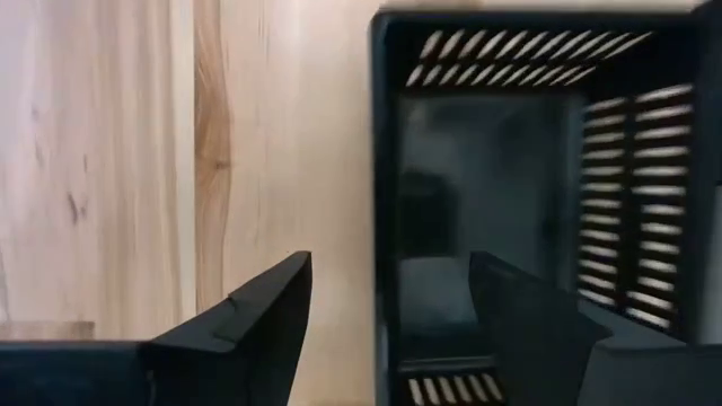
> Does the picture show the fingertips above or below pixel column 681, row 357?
The fingertips appear above pixel column 681, row 357 in the picture.
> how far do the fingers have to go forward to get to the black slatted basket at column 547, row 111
The black slatted basket at column 547, row 111: 8.2 centimeters.
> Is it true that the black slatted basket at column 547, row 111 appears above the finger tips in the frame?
Yes.
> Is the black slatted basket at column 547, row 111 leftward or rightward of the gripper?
right
